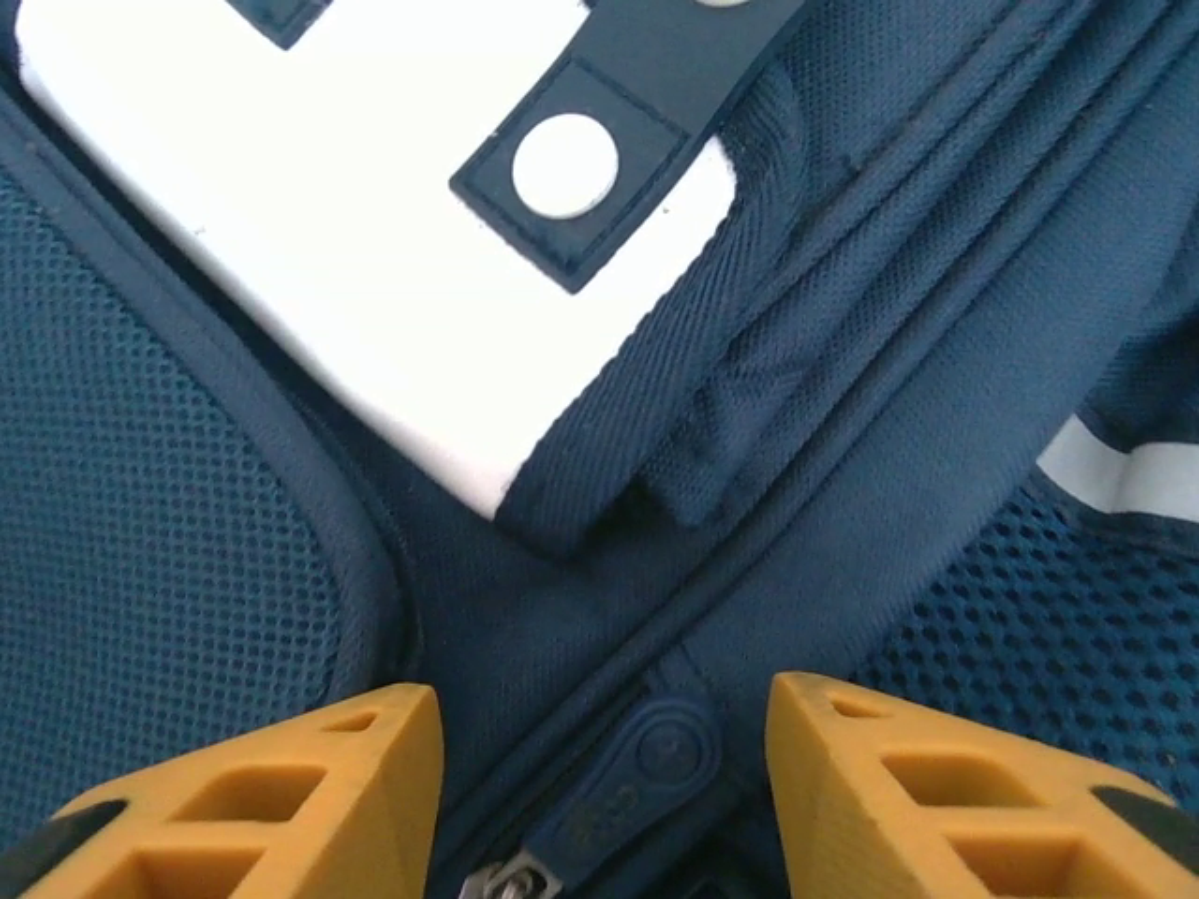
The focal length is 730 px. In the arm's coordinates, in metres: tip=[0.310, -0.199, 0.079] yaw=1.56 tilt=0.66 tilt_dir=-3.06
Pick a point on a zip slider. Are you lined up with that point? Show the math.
Zip slider: pixel (660, 759)
Going straight down, the gripper lands at: (600, 705)
Gap right in the image ≈ 0.008 m
Gap up in the image ≈ -0.007 m
Image right, in the arm's axes = (cos(yaw), sin(yaw)) = (cos(1.56), sin(1.56)) = (0.011, 1.000)
Image up, in the arm's axes = (-sin(yaw), cos(yaw)) = (-1.000, 0.011)
Move = gap right · image right + gap up · image up = 0.008 · (0.011, 1.000) + (-0.007) · (-1.000, 0.011) = (0.007, 0.008) m
New position = tip + move = (0.310, -0.199) + (0.007, 0.008) = (0.317, -0.191) m
Length of the move = √(0.007² + 0.008²) = 0.011 m
Lined up (within 0.02 m)? 0.011 < 0.02, so yes
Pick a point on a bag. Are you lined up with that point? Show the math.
Bag: pixel (797, 478)
Going straight down, the gripper lands at: (600, 705)
Gap right in the image ≈ 0.027 m
Gap up in the image ≈ 0.030 m
Image right, in the arm's axes = (cos(yaw), sin(yaw)) = (cos(1.56), sin(1.56)) = (0.011, 1.000)
Image up, in the arm's axes = (-sin(yaw), cos(yaw)) = (-1.000, 0.011)
Move = gap right · image right + gap up · image up = 0.027 · (0.011, 1.000) + 0.030 · (-1.000, 0.011) = (-0.030, 0.027) m
New position = tip + move = (0.310, -0.199) + (-0.030, 0.027) = (0.280, -0.172) m
Length of the move = √((-0.030)² + 0.027²) = 0.040 m
Lined up (within 0.02 m)? 0.040 ≥ 0.02, so no
